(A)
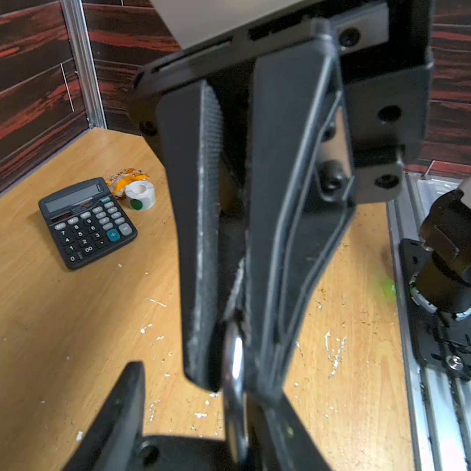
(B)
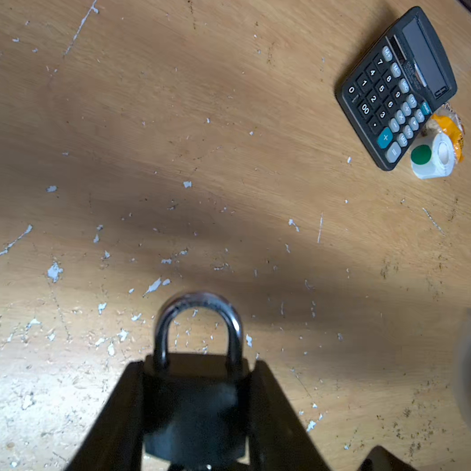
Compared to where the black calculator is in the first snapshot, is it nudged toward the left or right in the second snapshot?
Right
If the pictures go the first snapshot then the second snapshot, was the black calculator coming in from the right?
No
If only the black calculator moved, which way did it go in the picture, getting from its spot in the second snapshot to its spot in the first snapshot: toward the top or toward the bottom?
Toward the bottom
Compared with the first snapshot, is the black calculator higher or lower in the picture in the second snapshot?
Higher
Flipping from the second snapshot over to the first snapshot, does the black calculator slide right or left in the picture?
Left
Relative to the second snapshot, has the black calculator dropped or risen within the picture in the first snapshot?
Dropped
